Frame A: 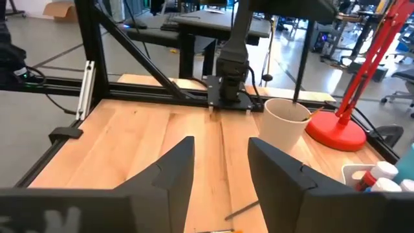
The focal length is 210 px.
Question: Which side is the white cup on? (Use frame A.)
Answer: right

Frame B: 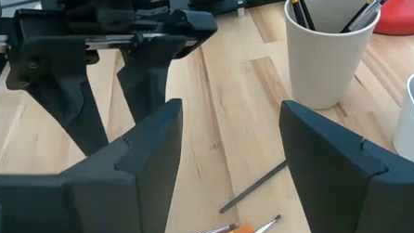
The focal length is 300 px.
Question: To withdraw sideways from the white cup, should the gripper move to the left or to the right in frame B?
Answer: left

